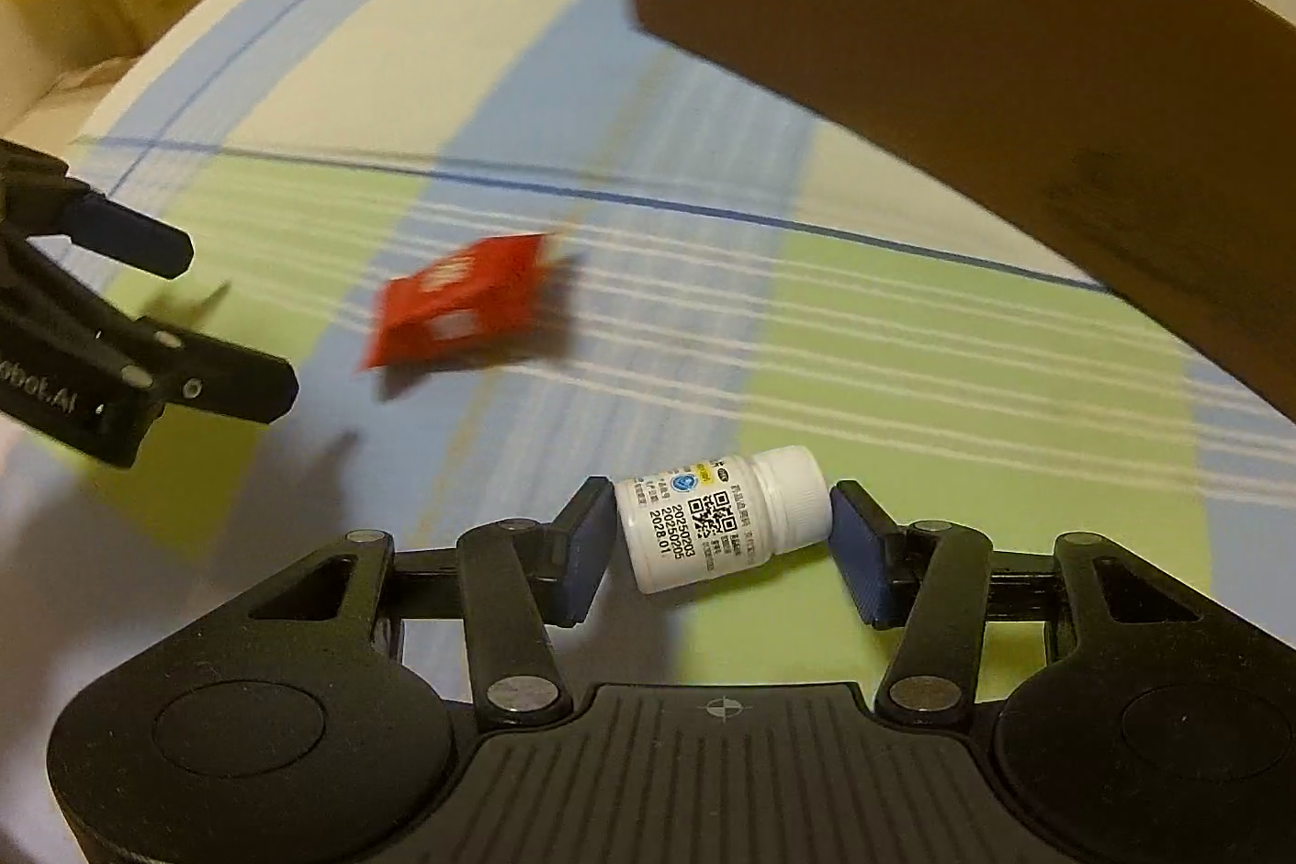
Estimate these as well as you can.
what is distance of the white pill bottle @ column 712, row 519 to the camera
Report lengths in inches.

Looks like 5.2 in.

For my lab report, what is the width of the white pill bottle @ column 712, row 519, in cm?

I'd put it at 2.3 cm.

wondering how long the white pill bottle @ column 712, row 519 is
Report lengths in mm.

That's around 42 mm.

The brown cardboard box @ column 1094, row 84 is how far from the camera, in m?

I'd say 0.174 m.

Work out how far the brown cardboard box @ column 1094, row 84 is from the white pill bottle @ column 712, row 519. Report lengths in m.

Best guess: 0.163 m.

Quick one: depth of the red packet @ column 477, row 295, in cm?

Looks like 18.4 cm.

